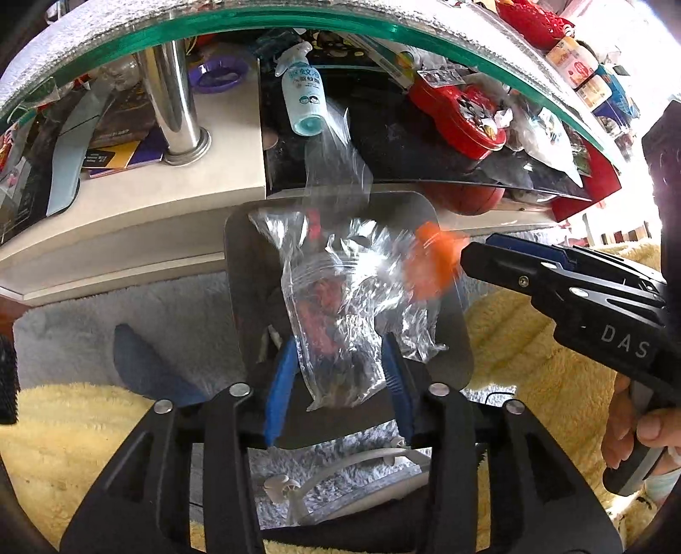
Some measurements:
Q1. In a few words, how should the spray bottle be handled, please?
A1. Grip its body gently, avoiding the trigger.

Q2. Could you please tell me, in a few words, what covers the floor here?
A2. A soft grey carpet or rug.

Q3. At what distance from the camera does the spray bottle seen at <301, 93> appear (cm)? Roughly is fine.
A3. Close to 22 cm.

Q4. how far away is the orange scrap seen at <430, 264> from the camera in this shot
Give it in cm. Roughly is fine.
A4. Looks like 16 cm.

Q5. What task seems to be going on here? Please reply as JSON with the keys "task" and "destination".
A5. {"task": "throwing away rubbish", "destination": "dark grey bin"}

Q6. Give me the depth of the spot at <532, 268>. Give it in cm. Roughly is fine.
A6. It's roughly 9 cm from the lens.

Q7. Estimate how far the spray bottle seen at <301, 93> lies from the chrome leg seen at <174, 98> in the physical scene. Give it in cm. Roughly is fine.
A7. About 13 cm.

